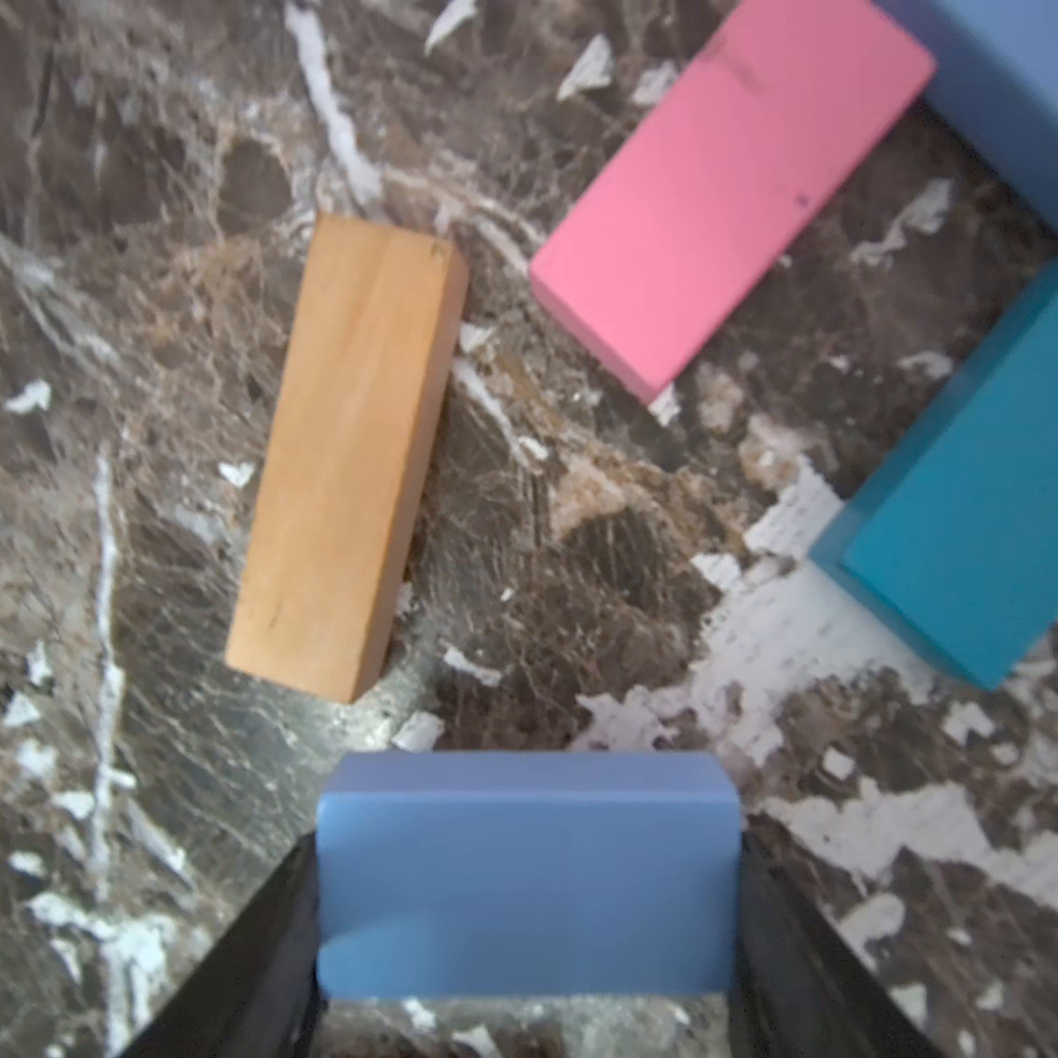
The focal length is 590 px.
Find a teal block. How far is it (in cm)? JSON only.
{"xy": [1052, 457], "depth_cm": 8.8}
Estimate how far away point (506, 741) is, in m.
0.11
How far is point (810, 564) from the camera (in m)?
0.11
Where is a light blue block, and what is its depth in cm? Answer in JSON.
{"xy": [529, 868], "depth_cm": 8.4}
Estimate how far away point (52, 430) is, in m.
0.12
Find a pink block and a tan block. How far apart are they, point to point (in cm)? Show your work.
Pink block: pixel (720, 193), depth ≈ 9.1 cm
Tan block: pixel (350, 457), depth ≈ 10.0 cm
Gap across the image ≈ 7.0 cm
Depth gap = 10.0 - 9.1 = 0.9 cm
Distance = sqrt(gap across the image^2 + depth gap^2) = sqrt(7.0^2 + 0.9^2) = 7.1 cm
